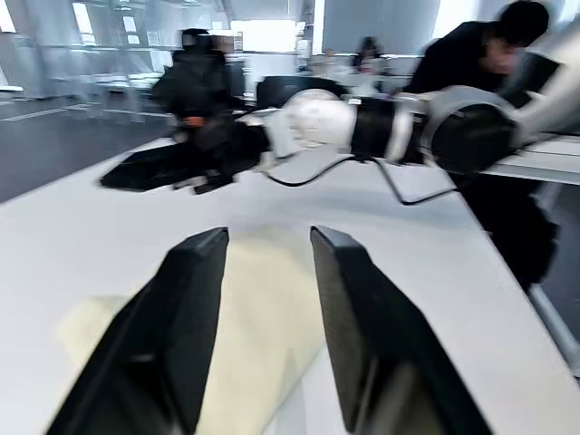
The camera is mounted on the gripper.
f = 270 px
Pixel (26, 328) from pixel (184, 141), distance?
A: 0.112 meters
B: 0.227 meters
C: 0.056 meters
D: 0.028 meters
B

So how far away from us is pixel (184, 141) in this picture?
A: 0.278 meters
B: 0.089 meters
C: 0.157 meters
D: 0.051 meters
A

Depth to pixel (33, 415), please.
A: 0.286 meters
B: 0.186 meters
B

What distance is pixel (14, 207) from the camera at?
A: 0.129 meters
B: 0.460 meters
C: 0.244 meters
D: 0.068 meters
B

